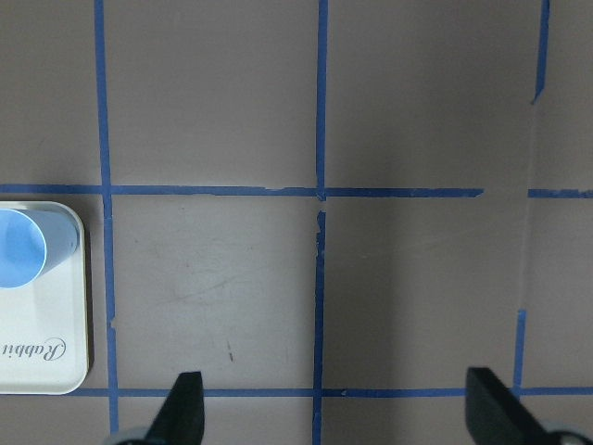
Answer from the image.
1. distance camera point <101, 318>
around 50 centimetres
2. Tell me the distance from the camera to point <156, 400>.
around 51 centimetres
3. Please give distance of point <101, 318> from point <170, 197>.
around 17 centimetres
4. distance from camera to point <298, 394>?
around 52 centimetres
5. Is point <404, 150> in excess of 88 centimetres from the lens?
nope
